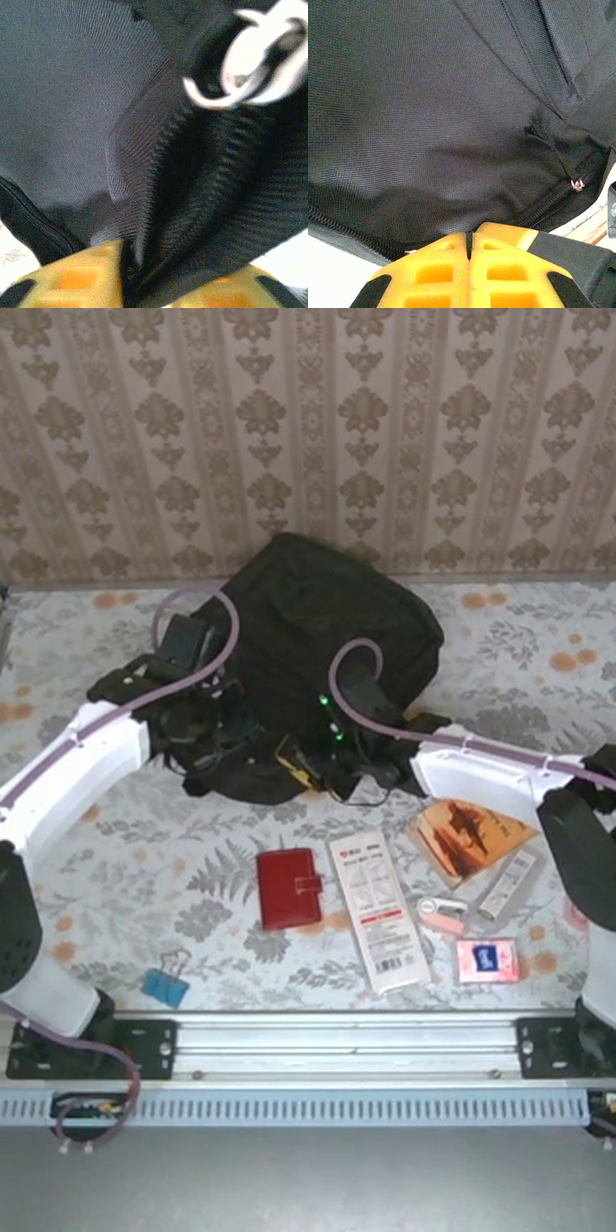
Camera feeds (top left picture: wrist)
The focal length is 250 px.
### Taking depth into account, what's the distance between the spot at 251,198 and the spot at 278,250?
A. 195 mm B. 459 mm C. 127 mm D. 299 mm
C.

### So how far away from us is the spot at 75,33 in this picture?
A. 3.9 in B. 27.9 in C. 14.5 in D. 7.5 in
A.

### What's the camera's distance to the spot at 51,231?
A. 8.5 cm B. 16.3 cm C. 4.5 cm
B.

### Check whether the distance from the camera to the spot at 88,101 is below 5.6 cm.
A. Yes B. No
B.

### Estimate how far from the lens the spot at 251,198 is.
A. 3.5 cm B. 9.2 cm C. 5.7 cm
C.

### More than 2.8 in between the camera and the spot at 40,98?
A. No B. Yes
B.

